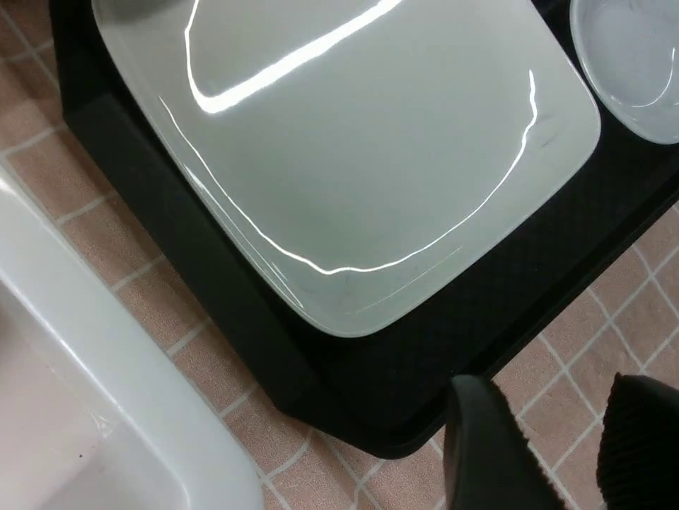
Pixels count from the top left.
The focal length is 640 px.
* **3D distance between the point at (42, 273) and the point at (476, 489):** 13.3 cm
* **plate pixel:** (353, 156)
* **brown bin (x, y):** no brown bin in view
